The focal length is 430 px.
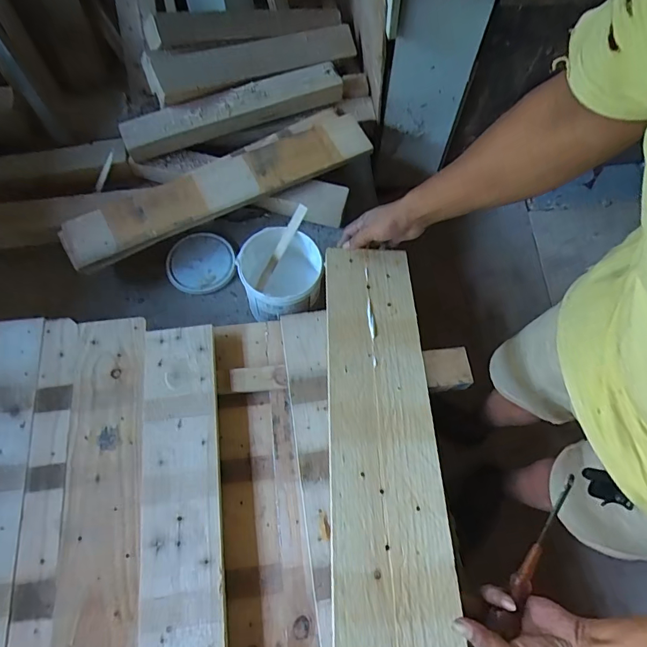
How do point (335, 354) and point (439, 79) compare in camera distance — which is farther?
point (439, 79)

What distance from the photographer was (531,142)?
1.395 ft

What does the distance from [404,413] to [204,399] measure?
440 mm

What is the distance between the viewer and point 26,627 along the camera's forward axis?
692 mm

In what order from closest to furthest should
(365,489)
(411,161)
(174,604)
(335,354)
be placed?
(365,489), (335,354), (174,604), (411,161)

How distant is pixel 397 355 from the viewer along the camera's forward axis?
602mm

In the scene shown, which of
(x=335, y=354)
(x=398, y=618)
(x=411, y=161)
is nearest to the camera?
(x=398, y=618)

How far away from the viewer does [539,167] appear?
1.401 feet

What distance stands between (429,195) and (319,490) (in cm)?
53.4

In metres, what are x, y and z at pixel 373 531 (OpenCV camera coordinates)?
(0.055, 0.230, 0.478)

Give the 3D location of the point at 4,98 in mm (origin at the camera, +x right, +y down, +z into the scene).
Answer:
(-877, -617, 1187)

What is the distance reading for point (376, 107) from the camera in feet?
4.217

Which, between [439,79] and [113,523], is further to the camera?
[439,79]

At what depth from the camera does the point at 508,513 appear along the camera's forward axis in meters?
1.061

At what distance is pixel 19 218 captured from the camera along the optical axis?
1147 mm

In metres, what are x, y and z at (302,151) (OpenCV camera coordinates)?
(-0.057, -0.476, 1.194)

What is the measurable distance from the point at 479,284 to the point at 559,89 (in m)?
1.029

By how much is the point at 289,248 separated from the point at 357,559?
71.3 cm

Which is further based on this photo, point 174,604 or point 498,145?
point 174,604

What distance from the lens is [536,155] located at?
1.388 ft

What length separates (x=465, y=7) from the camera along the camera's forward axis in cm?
100.2

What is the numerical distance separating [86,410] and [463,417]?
2.897 feet

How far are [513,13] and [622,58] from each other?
1.034 meters
